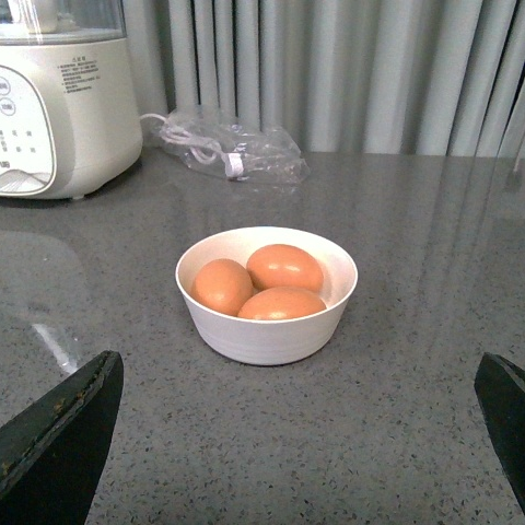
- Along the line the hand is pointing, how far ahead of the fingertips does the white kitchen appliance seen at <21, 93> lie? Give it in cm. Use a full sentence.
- The axial distance from the jaws to the white kitchen appliance seen at <21, 93> is 36.2 cm.
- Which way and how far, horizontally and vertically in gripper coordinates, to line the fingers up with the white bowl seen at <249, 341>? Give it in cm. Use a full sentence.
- The alignment correction needed for the white bowl seen at <249, 341> in the gripper frame is 1.2 cm to the left and 9.3 cm down.
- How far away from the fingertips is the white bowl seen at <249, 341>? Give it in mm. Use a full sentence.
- From the end effector fingertips to the white bowl seen at <249, 341> it is 153 mm.
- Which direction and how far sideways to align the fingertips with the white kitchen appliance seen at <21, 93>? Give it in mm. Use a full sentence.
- Taken left-right from the claw, the white kitchen appliance seen at <21, 93> is located 233 mm to the left.
